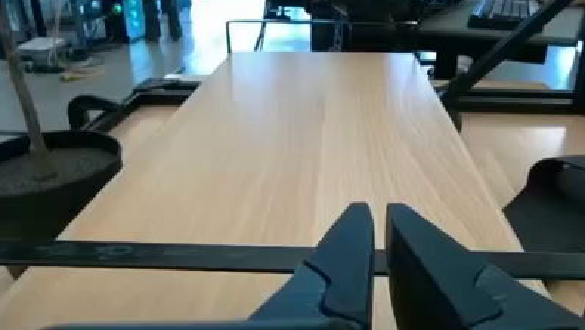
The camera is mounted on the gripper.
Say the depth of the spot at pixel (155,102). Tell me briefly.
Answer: About 82.3 centimetres.
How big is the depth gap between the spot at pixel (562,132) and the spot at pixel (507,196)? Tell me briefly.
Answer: 15.5 centimetres farther.
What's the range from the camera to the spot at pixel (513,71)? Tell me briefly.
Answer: Approximately 96.5 centimetres.
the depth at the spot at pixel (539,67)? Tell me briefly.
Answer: About 99.8 centimetres from the camera.
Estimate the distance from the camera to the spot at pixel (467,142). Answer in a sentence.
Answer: The depth is 64.5 centimetres.
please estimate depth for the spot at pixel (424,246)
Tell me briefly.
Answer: 8.1 centimetres from the camera.
